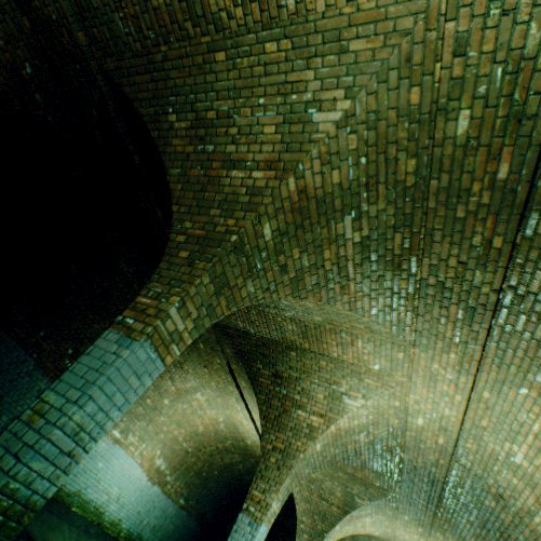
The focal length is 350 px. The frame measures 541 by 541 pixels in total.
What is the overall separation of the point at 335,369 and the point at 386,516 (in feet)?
21.7

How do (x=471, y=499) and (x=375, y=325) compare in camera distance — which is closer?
(x=375, y=325)

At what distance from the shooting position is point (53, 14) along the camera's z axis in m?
4.37

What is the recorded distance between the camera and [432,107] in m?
3.12

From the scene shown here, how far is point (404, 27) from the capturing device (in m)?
2.85

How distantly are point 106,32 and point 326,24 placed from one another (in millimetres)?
2865

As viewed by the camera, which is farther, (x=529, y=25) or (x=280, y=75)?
(x=280, y=75)

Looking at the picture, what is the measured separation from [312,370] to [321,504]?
5868 mm

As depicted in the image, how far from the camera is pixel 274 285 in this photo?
416 centimetres

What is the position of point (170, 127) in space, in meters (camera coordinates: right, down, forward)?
(-1.25, -1.76, 4.33)

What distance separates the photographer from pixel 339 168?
11.7 feet

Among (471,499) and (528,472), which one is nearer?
(528,472)

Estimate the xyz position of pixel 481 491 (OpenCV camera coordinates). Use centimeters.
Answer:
(390, 411, 630)

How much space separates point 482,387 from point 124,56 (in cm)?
651

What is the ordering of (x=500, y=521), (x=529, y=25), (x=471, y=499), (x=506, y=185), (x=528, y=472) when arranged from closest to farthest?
(x=529, y=25) → (x=506, y=185) → (x=528, y=472) → (x=500, y=521) → (x=471, y=499)

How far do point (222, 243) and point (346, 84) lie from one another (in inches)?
74.1

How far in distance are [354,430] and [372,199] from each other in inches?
197

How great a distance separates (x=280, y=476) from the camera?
255 inches

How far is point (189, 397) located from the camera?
10.3 meters

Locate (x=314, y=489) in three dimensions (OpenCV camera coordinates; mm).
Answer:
(1299, 6454, 9976)

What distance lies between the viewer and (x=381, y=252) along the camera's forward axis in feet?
13.7

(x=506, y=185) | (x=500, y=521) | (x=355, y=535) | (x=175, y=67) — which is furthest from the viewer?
(x=355, y=535)

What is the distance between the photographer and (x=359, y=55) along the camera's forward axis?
308cm
